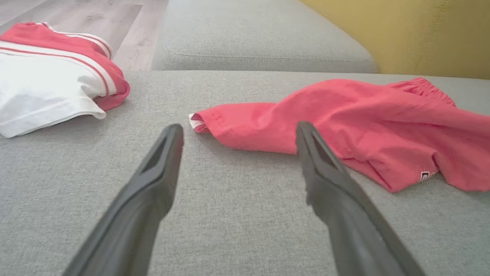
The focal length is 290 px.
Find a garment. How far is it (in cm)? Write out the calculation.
Pixel: (397, 131)
Opposite edges: (386, 85), (388, 189)
Size in pixels = sqrt((388 - 386)**2 + (189 - 85)**2) = 104 px
Real size ~ 10.2 cm
Distance from the camera = focal length * real size / size in pixels = 290 * 10.2 / 104 = 28.4 cm
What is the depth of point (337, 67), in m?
0.693
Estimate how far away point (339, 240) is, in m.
0.070
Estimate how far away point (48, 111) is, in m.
0.286
